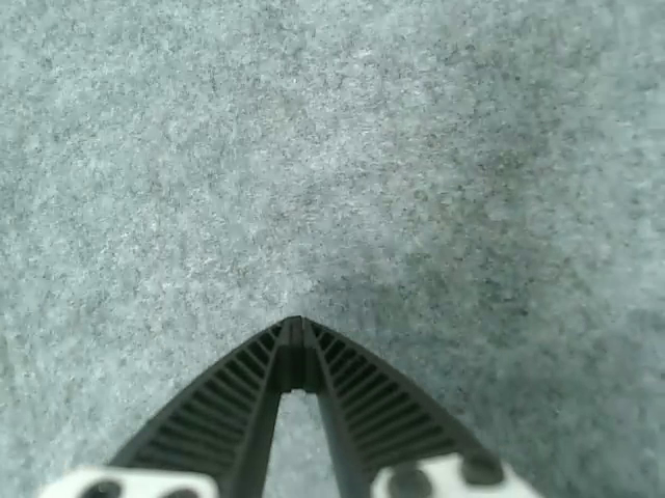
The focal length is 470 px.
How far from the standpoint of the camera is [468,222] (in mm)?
151

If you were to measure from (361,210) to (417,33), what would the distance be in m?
0.070

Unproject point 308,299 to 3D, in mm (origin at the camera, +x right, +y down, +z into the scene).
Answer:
(-7, 17, 158)

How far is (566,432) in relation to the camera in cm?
13.1

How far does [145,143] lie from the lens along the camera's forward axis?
188 mm

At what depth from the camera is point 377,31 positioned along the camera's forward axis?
176mm

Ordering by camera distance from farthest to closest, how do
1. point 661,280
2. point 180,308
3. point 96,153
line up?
point 96,153
point 180,308
point 661,280

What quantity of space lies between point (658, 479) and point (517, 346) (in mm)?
48

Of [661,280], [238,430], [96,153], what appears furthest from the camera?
[96,153]

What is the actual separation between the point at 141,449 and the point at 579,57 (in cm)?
16.9

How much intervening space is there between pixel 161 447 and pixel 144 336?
92mm

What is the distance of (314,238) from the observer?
0.533ft

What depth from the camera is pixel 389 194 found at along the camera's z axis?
16.0cm

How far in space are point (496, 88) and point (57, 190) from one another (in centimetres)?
17.4

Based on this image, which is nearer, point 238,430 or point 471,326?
point 238,430

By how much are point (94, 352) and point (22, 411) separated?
0.036 m

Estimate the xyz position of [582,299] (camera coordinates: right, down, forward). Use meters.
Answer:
(0.074, 0.014, 0.138)

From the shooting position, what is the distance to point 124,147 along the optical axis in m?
0.191

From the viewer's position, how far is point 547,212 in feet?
0.481

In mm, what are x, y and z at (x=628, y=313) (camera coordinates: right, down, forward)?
(85, 18, 134)

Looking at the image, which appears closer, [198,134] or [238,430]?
[238,430]

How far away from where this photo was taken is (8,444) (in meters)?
0.170

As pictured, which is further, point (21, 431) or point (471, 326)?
point (21, 431)
